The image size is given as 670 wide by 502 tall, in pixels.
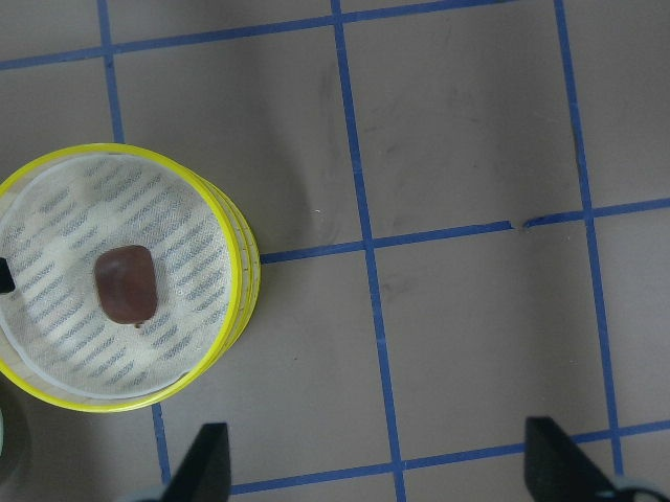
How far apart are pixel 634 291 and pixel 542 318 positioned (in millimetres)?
104

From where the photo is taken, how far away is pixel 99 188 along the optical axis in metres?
0.417

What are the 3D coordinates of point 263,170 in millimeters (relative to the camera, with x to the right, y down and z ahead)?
(-81, -80, 505)

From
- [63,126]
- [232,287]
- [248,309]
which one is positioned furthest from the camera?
[63,126]

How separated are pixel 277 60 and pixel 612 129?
36.1cm

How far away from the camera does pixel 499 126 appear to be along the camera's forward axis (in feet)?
1.672

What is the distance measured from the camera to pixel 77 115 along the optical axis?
500mm

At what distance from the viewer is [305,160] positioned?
50.6 centimetres

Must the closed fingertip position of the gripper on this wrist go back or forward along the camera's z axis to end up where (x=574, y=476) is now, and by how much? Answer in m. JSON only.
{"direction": "back", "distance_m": 0.044}

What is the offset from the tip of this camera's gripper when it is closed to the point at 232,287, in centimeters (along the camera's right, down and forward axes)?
(-9.7, -2.9, 22.3)

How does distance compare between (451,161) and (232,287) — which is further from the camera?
(451,161)

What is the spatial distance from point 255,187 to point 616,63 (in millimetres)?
404

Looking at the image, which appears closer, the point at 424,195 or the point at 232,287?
the point at 232,287

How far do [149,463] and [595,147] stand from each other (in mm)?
579

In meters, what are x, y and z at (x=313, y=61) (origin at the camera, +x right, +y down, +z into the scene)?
(-0.029, -0.195, 0.504)

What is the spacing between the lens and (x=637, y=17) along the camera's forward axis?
0.511m

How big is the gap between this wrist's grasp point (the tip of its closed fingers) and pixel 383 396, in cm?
36.8

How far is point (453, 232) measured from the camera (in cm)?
51.1

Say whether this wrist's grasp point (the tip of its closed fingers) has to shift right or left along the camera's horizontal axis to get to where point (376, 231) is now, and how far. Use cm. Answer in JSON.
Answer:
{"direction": "right", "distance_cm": 2.6}

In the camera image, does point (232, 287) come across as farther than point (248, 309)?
No

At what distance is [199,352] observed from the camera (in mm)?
421

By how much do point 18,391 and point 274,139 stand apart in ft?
1.238

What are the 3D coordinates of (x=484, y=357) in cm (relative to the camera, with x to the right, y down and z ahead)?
(15.2, 11.6, 51.4)

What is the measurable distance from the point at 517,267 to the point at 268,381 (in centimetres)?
29.0

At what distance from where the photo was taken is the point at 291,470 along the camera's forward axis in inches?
20.18

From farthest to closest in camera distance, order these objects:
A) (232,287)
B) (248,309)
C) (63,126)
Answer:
(63,126), (248,309), (232,287)

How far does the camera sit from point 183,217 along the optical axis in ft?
1.375
